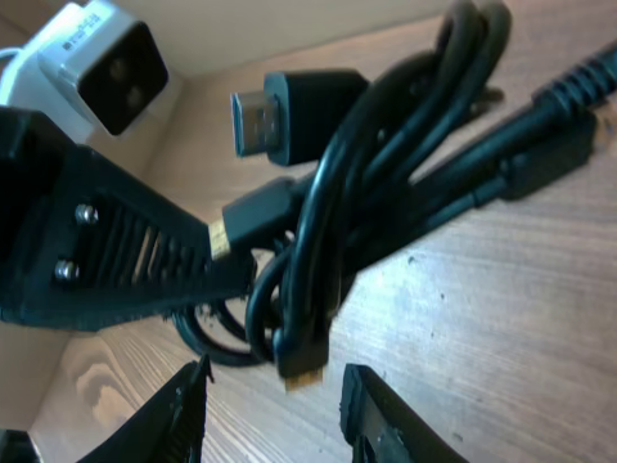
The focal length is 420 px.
Operator: Could you estimate how far pixel (408,437) is from the camera?
Robot: around 6.2 cm
Operator: Range to pixel (456,304)?
Robot: around 35.2 cm
Operator: Pixel (139,436) — depth?
Robot: around 5.9 cm
Operator: depth from camera for pixel (117,309)
Robot: around 13.9 cm
Operator: When you look at this photo, can you tell me which of the two, pixel (288,362) or pixel (161,79), is positioned farther away from the camera that took it?
Robot: pixel (161,79)
Operator: How far off is pixel (456,304) from pixel (408,437)?
Robot: around 31.0 cm
Operator: If I'm looking through this camera, how far away is pixel (420,247)?
Robot: around 39.2 cm
